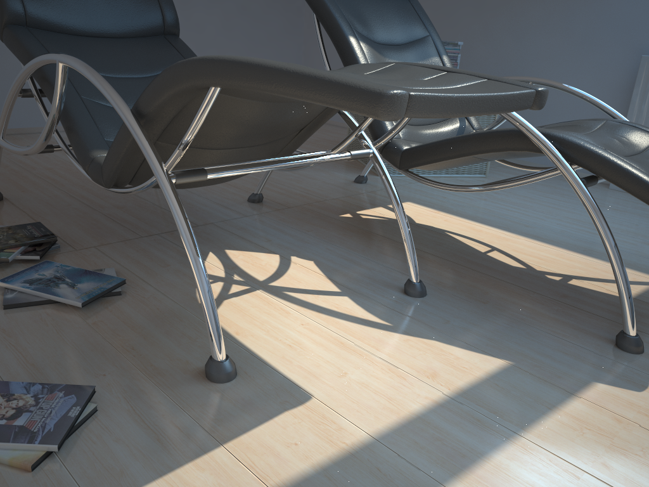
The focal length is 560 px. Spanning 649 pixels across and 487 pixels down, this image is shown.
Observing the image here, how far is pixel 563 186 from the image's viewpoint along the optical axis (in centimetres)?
350

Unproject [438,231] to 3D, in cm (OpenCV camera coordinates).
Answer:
(50, -5, 247)

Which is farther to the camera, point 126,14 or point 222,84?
point 126,14

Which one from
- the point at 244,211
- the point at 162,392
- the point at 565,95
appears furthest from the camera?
the point at 565,95

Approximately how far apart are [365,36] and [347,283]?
1.09 meters

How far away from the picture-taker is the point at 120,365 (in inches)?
52.7

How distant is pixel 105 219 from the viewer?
91.5 inches

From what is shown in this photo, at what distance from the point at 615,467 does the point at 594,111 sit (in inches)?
120

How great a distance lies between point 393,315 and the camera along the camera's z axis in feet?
5.52

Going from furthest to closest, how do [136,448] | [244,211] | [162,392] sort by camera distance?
1. [244,211]
2. [162,392]
3. [136,448]

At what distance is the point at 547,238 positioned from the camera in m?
2.49

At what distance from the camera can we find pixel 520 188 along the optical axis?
3.38 metres

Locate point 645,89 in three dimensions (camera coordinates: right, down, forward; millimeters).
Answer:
(1874, -897, 3281)

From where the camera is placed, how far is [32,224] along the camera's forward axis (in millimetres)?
2028

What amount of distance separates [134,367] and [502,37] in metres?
3.58

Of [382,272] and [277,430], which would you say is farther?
[382,272]

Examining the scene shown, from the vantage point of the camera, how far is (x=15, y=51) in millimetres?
1988

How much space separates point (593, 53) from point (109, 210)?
305cm

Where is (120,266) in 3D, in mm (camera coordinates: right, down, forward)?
(-686, 75, 1886)

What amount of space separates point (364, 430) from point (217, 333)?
0.40 m

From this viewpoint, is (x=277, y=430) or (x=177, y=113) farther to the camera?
(x=177, y=113)

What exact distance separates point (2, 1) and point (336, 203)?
5.19 feet

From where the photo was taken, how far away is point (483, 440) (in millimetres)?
1174
